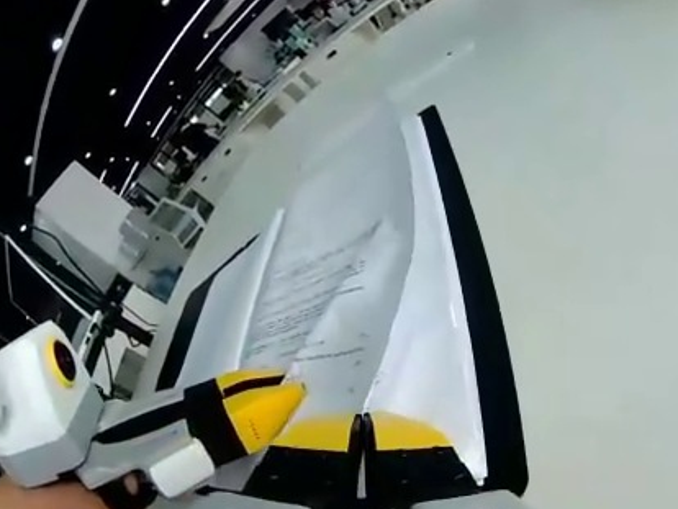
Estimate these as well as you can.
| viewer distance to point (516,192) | 17 centimetres |
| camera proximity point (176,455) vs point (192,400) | Point (176,455) |
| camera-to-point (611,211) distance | 12 centimetres |
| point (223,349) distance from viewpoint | 30 centimetres |
